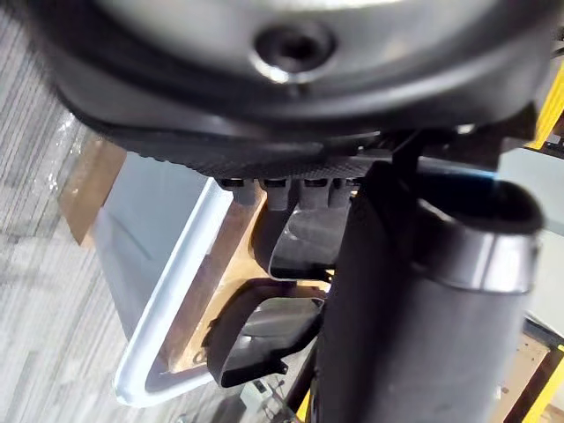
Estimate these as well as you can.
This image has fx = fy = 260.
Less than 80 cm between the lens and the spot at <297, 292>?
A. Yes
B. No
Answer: A.
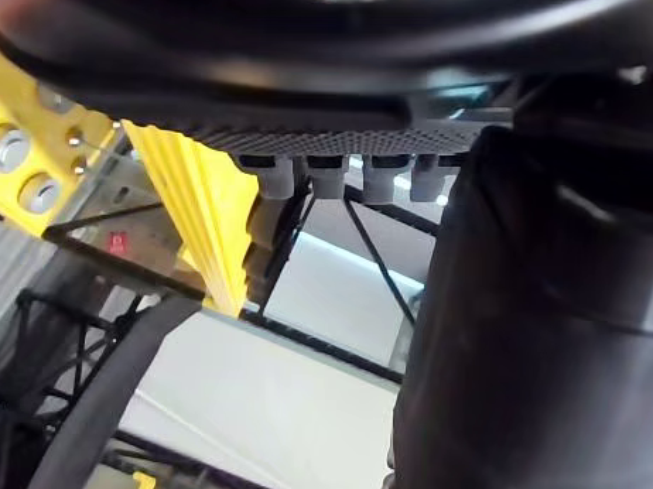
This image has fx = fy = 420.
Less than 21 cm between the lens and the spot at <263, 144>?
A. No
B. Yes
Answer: B.
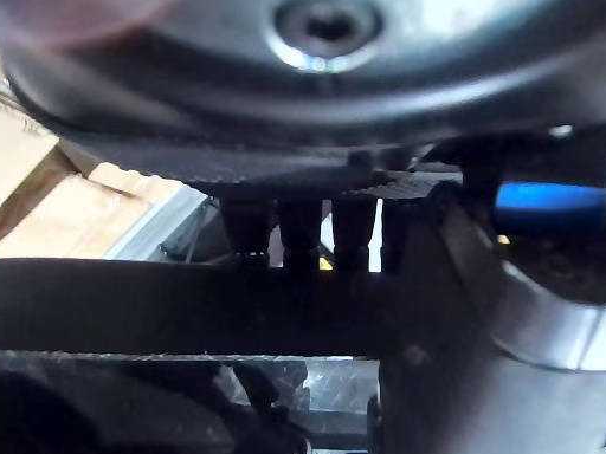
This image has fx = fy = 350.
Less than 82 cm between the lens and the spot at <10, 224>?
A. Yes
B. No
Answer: A.
